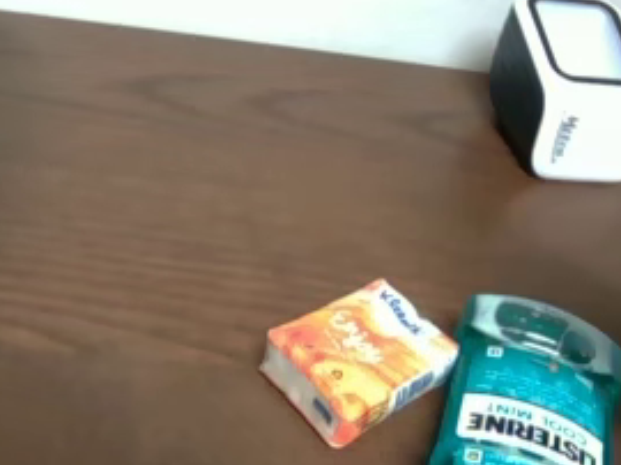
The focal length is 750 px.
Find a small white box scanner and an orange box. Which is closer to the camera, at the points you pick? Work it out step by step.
Small white box scanner: pixel (573, 90), depth ≈ 47.0 cm
Orange box: pixel (357, 355), depth ≈ 31.5 cm
Comparison: 31.5 < 47.0
Answer: orange box
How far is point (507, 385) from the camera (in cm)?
30.6
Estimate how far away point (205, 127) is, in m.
0.486
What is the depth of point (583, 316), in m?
0.403
